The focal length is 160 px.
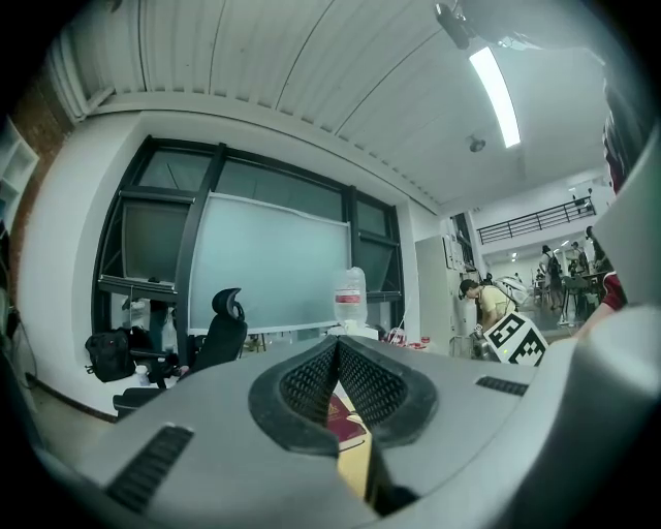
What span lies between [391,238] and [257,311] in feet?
7.232

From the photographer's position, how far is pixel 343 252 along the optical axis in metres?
1.889

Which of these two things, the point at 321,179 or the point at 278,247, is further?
the point at 321,179

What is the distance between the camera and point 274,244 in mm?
1462

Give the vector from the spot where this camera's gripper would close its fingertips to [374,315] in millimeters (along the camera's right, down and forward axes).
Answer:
(697, 831, 2380)

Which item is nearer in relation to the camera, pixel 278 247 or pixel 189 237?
pixel 189 237

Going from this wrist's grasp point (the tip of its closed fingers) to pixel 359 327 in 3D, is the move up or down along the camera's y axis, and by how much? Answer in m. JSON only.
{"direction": "down", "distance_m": 0.414}

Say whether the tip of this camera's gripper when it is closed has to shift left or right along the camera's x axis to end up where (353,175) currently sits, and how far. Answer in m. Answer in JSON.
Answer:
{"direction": "right", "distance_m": 0.268}

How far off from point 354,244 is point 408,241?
963 mm

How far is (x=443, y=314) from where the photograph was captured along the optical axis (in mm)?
1642

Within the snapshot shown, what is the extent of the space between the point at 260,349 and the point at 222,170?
1888mm

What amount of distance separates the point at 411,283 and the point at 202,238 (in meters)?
2.530

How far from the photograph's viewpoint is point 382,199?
7.681 feet

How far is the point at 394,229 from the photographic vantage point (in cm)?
247.0

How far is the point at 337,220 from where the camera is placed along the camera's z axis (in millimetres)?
2027

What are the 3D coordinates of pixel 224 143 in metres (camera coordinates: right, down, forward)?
(-1.103, -1.232, 1.181)

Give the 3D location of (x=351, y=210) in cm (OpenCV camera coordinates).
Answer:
(25.3, -68.3, 196.1)

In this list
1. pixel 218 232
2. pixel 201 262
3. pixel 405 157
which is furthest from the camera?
pixel 405 157

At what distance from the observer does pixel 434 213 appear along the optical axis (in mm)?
2765

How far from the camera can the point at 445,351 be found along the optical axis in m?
1.515

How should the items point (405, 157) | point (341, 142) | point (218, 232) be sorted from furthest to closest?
point (405, 157) → point (341, 142) → point (218, 232)

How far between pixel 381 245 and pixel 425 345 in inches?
56.97

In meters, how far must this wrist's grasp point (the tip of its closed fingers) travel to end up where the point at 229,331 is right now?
0.849

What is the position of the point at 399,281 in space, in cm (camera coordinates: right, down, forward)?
(101.5, 28.4, 225.2)

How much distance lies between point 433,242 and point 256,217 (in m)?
2.148

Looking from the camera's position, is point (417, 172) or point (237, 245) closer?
point (237, 245)

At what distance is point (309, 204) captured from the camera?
6.041ft
